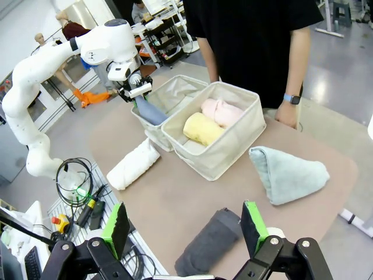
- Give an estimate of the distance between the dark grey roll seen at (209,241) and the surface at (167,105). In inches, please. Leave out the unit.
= 25.2
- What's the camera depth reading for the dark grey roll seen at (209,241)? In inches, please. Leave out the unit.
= 18.4
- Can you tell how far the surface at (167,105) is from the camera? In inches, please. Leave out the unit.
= 37.0
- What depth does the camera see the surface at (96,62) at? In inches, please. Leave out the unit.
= 23.4
